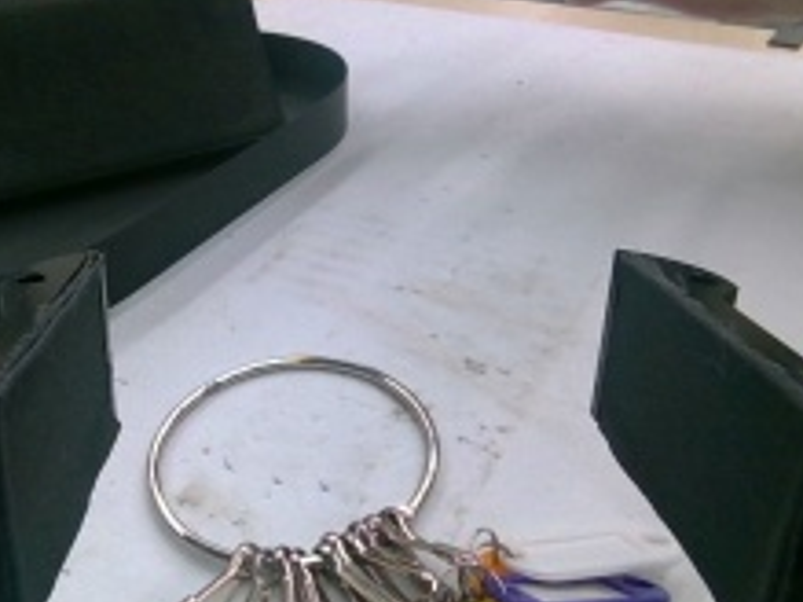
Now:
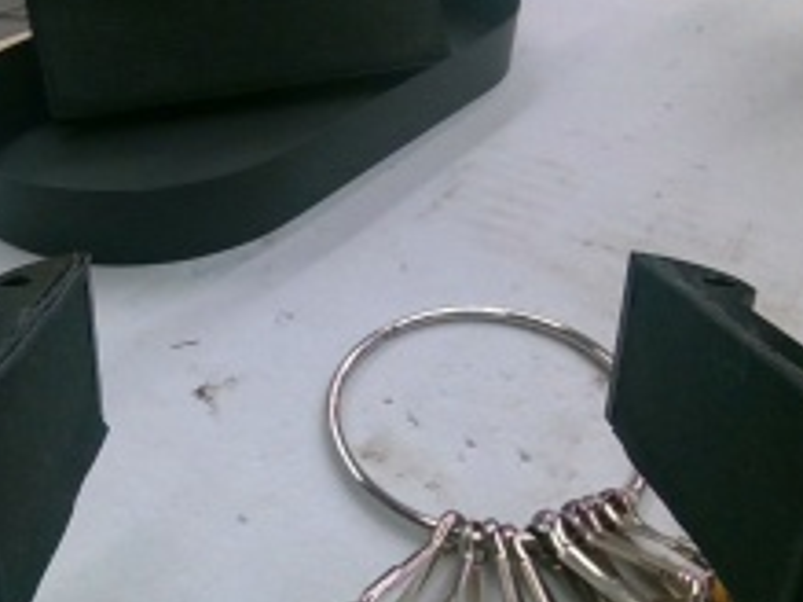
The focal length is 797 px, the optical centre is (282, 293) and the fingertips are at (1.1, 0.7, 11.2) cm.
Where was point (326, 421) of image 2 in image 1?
[147, 475]
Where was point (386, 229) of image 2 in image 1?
[220, 293]
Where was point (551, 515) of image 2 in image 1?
[334, 537]
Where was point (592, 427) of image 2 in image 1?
[385, 455]
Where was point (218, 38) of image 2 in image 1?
[66, 131]
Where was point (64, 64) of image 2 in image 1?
out of view
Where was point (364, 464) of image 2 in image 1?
[179, 509]
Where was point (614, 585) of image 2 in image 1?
[381, 591]
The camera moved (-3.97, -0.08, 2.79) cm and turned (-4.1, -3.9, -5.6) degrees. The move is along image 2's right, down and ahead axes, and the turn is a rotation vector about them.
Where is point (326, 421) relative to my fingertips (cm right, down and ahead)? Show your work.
Same point in image 1: (147, 475)
Lens distortion: small
Corrected for the turn = (147, 475) rotated by (4.1, 3.9, 5.6) degrees = (190, 403)
Shift in x = 190 - 326 = -136 px
Pixels from centre = 190 - 282 = -92 px
Depth = (focal length × move right - pixels from centre × move ahead) / shift = (797 × (-3.97) - (-92) × 2.79) / (-136) = (-3164.09 - (-256.68)) / (-136) = -2907.41 / (-136) = 21.4 cm
Right of the camera = (x - centre x) × depth / focal length = (326 - 282) × 21.4 / 797 = 1.2 cm
Down from the camera = (y - centre y) × depth / focal length = (421 - 293) × 21.4 / 797 = 3.4 cm
From the fingertips = (right, down, depth) - fingertips = (1.2, 3.4, 21.4) - (1.1, 0.7, 11.2) = (0.1, 2.7, 10.2) cm
If I closed now, would that point be between the fingertips? no
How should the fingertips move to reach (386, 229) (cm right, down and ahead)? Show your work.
Same point in image 1: (220, 293)
Lens distortion: small
Corrected for the turn = (220, 293) rotated by (4.1, 3.9, 5.6) degrees = (277, 233)
Shift in x = 277 - 386 = -109 px
Pixels from centre = 277 - 282 = -5 px
Depth = (focal length × move right - pixels from centre × move ahead) / shift = (797 × (-3.97) - (-5) × 2.79) / (-109) = (-3164.09 - (-13.95)) / (-109) = -3150.14 / (-109) = 28.9 cm
Right of the camera = (x - centre x) × depth / focal length = (386 - 282) × 28.9 / 797 = 3.8 cm
Down from the camera = (y - centre y) × depth / focal length = (229 - 293) × 28.9 / 797 = -2.3 cm
From the fingertips = (right, down, depth) - fingertips = (3.8, -2.3, 28.9) - (1.1, 0.7, 11.2) = (2.7, -3.0, 17.7) cm
If I closed now, would that point be between the fingertips? no
